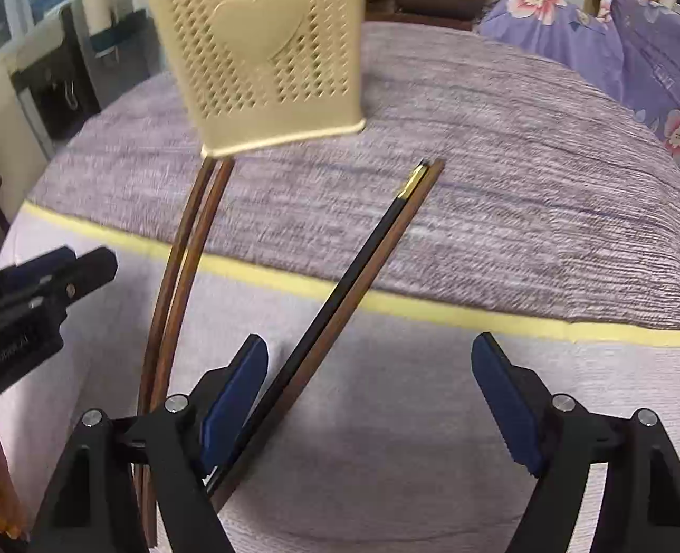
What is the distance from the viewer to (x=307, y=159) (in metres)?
0.216

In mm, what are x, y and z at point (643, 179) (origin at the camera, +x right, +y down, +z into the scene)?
(263, -79, 179)

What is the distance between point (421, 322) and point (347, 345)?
3.5cm

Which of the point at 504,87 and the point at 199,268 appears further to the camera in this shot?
the point at 504,87

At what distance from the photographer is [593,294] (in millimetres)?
137

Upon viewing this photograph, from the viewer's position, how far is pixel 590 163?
0.647 ft

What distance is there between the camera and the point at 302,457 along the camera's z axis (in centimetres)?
11.4

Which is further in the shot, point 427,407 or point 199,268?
point 199,268

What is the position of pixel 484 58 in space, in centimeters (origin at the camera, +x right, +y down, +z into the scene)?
(18.5, -28.4, 32.3)

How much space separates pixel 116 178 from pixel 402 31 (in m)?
0.454

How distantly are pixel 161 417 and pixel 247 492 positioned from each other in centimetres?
6.3

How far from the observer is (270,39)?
0.522 ft

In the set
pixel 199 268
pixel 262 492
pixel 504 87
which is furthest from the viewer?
pixel 504 87

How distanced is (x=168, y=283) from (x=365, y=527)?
153 millimetres

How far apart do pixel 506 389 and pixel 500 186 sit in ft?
0.504

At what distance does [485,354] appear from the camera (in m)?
0.099

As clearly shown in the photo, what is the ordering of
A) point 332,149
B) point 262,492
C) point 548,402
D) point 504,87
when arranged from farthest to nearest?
1. point 504,87
2. point 332,149
3. point 262,492
4. point 548,402

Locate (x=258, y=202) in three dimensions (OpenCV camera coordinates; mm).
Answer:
(-52, -46, 196)

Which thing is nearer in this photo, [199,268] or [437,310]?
[437,310]

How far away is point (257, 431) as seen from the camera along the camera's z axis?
122mm

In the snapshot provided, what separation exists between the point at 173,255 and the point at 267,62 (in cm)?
13.5

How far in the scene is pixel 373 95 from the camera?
0.267 metres

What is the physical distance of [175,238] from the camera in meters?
0.180
